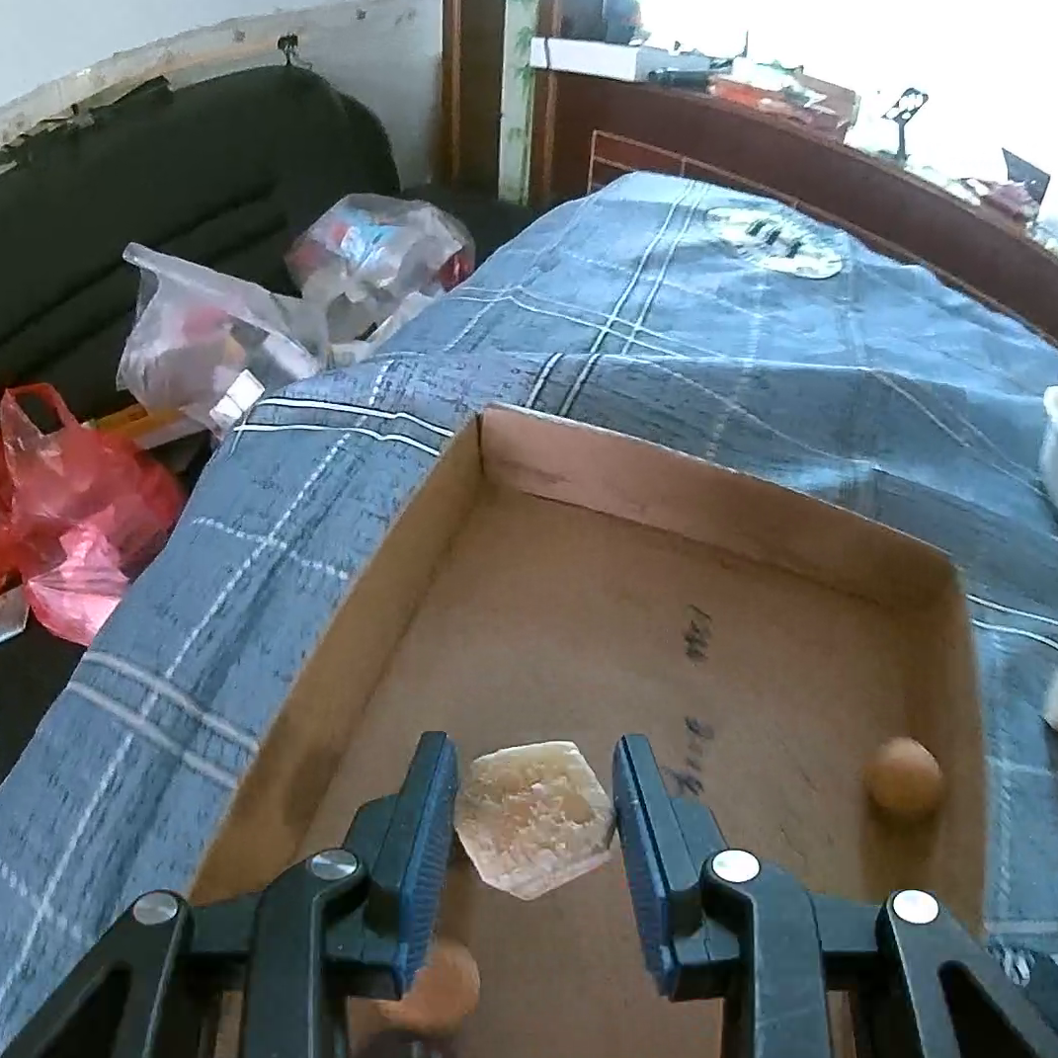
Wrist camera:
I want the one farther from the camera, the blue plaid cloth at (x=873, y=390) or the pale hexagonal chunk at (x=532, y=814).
The blue plaid cloth, by depth.
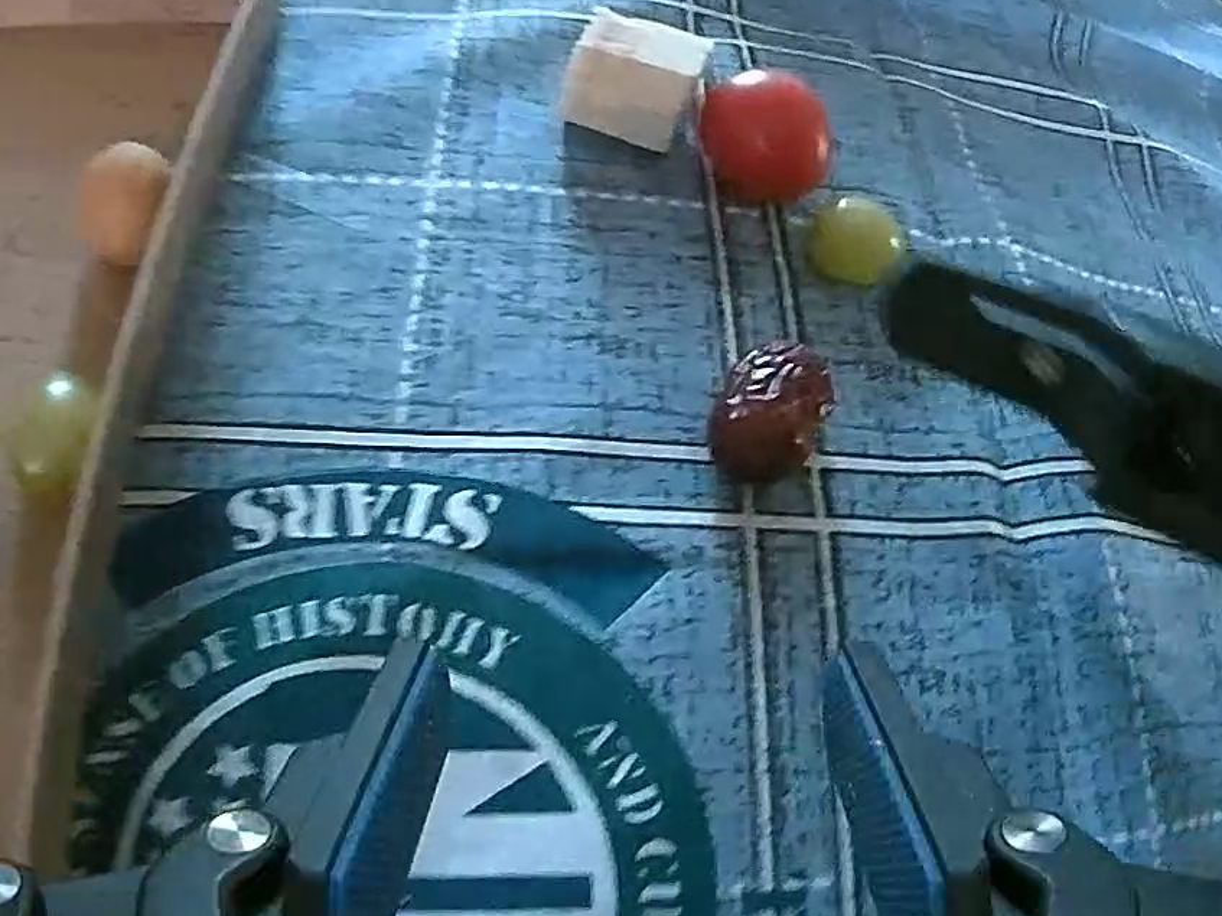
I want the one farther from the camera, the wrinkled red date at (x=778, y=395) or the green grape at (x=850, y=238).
The green grape, by depth.
